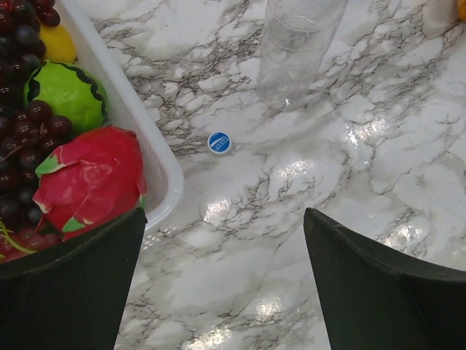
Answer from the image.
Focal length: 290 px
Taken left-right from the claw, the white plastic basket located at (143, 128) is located 0.075 m left.
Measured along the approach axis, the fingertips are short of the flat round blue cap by 0.170 m.
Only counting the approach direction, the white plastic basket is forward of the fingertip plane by 0.113 m.
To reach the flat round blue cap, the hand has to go left.
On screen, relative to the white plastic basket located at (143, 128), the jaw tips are lower.
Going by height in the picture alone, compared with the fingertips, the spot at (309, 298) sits lower.
